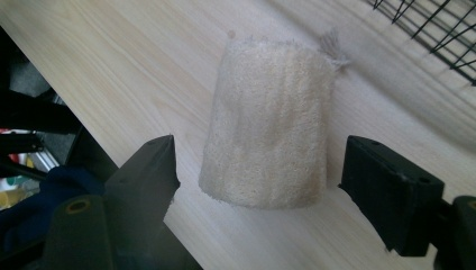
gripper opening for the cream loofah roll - 57 mm
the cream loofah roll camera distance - 109 mm
